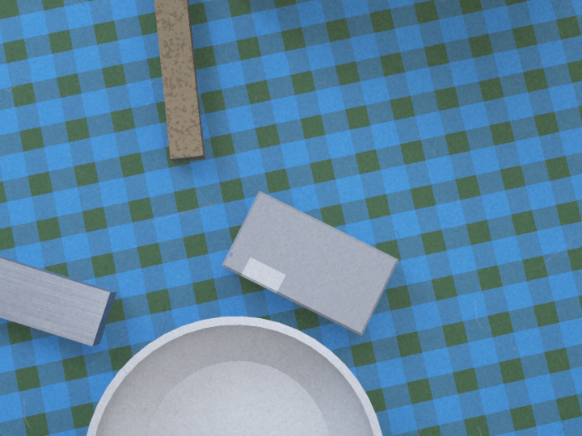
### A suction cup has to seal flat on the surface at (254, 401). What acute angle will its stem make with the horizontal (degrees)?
90°.

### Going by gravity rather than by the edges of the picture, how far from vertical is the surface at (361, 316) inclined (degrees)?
90°.

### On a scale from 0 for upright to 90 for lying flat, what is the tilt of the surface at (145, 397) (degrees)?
54°.

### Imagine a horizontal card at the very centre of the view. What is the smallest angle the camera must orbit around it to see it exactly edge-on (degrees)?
85°.

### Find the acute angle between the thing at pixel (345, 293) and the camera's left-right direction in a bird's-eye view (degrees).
26°.

